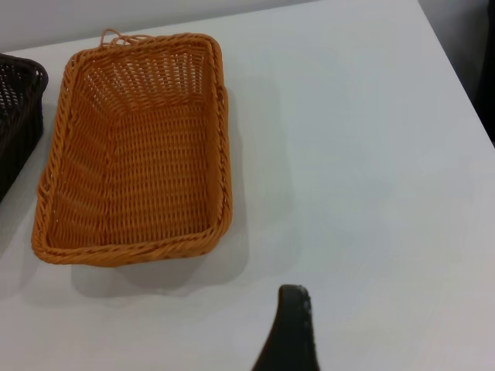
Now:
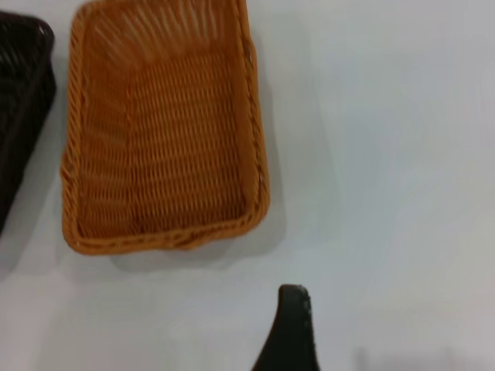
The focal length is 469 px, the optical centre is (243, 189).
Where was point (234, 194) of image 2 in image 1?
[201, 225]
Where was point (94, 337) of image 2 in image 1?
[48, 358]
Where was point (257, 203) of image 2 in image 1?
[220, 219]
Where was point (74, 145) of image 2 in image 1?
[54, 168]
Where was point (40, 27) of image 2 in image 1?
[37, 71]
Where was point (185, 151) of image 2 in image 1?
[157, 186]
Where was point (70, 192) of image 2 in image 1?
[44, 207]
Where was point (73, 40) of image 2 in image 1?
[65, 82]
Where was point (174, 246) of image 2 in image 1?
[138, 255]
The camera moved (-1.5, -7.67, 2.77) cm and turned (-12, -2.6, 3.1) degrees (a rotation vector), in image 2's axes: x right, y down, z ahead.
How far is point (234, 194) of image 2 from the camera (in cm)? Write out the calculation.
In image 1: (201, 225)
Lens distortion: small
Without the rotation = (201, 225) rotated by (12, 2.6, -3.1) degrees = (222, 128)
Disparity in y = 128 − 194 = -66 px
Pixels from centre = 128 − 189 = -61 px
Depth = (focal length × move down − pixels from centre × move ahead) ÷ disparity = (469 × (-7.67) − (-61) × 2.77) ÷ (-66) = (-3597.23 − (-168.97)) ÷ (-66) = -3428.26 ÷ (-66) = 51.9 cm
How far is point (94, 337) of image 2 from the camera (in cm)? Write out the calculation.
In image 1: (48, 358)
Lens distortion: small
Without the rotation = (48, 358) rotated by (12, 2.6, -3.1) degrees = (88, 260)
Disparity in y = 260 − 337 = -77 px
Pixels from centre = 260 − 189 = 71 px
Depth = (focal length × move down − pixels from centre × move ahead) ÷ disparity = (469 × (-7.67) − 71 × 2.77) ÷ (-77) = (-3597.23 − 196.67) ÷ (-77) = -3793.9 ÷ (-77) = 49.3 cm
